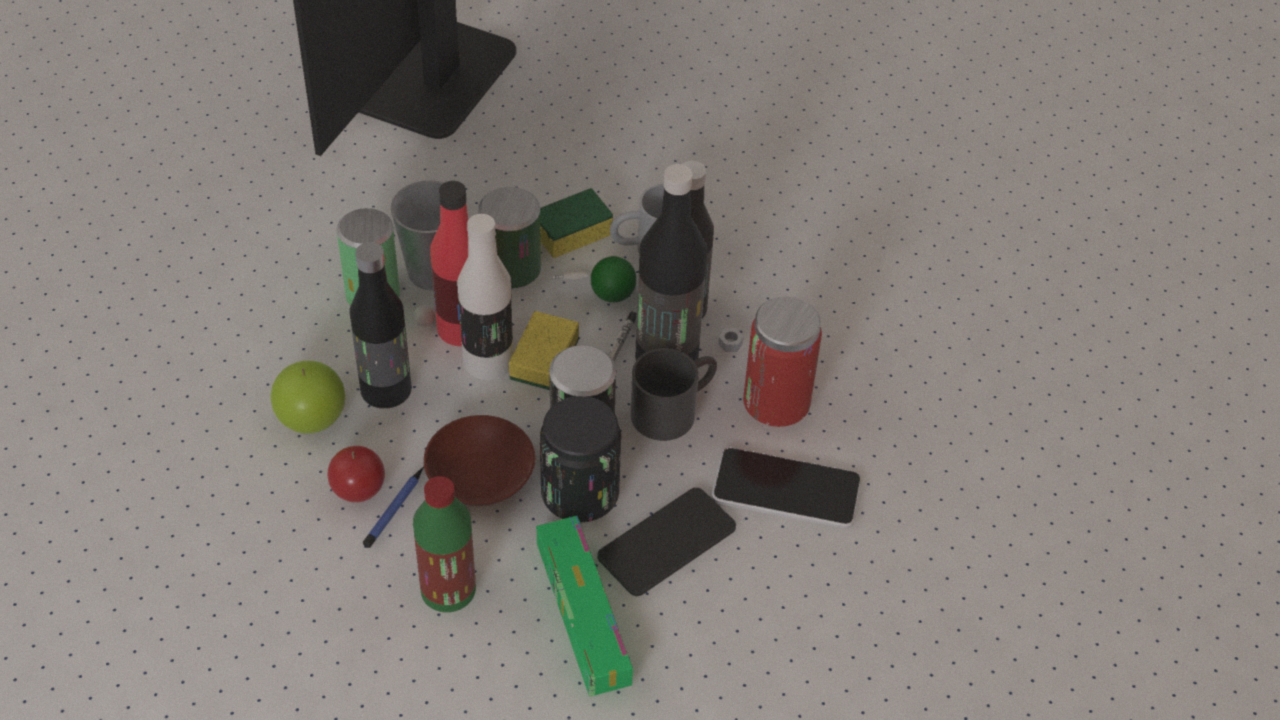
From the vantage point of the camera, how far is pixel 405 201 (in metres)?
2.183

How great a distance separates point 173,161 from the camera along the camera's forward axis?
2354mm

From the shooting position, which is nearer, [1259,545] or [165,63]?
[1259,545]

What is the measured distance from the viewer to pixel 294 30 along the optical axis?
2531 mm

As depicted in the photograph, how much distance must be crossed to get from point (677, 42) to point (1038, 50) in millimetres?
509

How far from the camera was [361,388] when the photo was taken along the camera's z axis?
82.41 inches

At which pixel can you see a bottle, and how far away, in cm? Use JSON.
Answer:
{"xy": [379, 333], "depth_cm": 199.9}

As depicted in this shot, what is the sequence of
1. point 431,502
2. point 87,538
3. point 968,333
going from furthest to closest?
point 968,333
point 87,538
point 431,502

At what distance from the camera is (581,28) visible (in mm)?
2552

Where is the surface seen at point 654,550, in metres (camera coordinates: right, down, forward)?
(0.016, 0.208, 1.972)

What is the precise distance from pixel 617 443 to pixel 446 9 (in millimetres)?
738

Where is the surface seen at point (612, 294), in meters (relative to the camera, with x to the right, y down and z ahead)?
(-0.033, -0.079, 2.182)

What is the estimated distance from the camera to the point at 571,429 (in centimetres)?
192.9

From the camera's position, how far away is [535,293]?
222.3 centimetres

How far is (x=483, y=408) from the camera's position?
210.4 cm

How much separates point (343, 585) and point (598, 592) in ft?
0.909

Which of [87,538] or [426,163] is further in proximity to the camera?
[426,163]

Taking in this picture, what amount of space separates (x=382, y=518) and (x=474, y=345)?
23.5 cm
